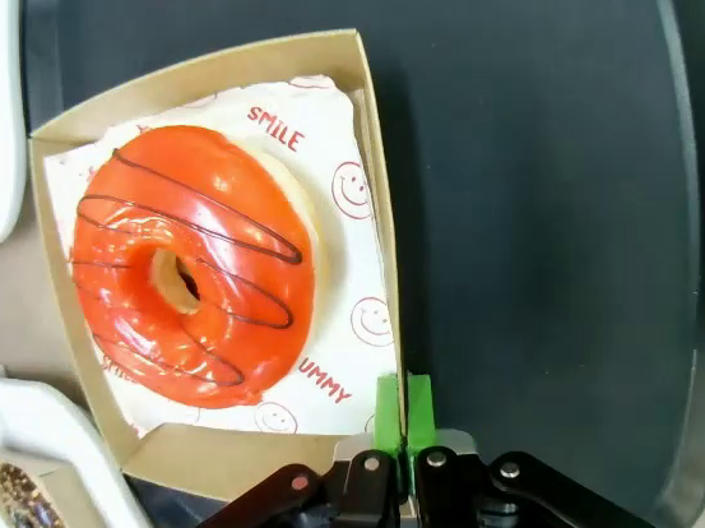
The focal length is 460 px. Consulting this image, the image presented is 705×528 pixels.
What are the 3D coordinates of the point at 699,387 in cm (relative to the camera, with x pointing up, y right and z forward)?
(-4.4, 12.5, 13.0)

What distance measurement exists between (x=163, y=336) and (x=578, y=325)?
13.3cm

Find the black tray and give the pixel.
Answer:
(561, 212)

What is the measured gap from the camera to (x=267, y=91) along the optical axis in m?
0.12

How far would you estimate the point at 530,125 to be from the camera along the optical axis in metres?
0.13

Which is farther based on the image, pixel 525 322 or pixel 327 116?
pixel 525 322

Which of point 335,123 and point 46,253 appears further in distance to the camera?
point 46,253

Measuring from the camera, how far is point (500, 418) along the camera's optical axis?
15.3 centimetres

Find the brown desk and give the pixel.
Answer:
[1,308]

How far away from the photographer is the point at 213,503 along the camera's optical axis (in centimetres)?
19.8

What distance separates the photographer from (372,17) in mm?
134

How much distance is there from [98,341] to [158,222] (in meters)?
0.06

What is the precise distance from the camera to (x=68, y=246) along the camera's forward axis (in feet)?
0.49

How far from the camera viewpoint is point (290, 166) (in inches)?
5.06

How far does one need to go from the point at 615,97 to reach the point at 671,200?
38mm

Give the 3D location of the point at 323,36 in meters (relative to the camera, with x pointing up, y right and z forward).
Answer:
(0.057, -0.008, 0.106)

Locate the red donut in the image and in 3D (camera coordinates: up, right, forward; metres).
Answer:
(190, 264), at (0.000, -0.046, 0.125)

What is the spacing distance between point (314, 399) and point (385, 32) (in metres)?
0.12

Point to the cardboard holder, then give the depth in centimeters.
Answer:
(377, 207), 12.5 centimeters

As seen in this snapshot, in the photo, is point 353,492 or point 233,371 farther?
point 233,371

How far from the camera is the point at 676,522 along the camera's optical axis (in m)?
0.14
